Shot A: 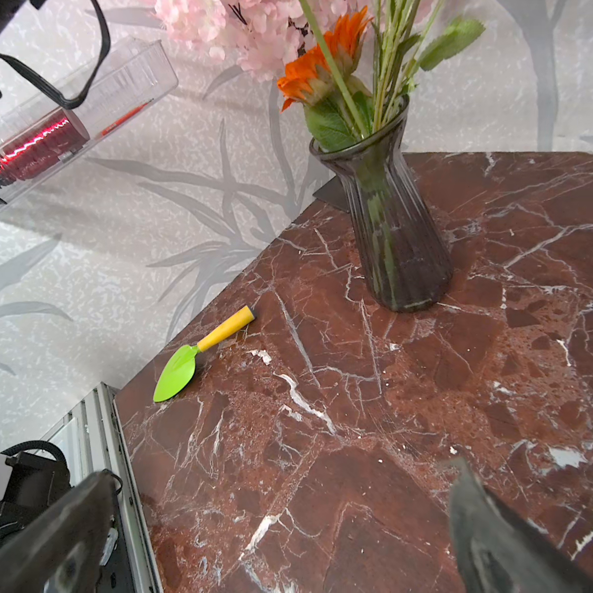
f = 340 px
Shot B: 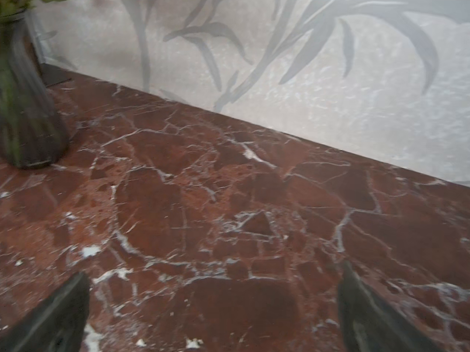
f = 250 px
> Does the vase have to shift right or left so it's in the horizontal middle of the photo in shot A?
left
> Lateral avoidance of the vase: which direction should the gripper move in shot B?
right
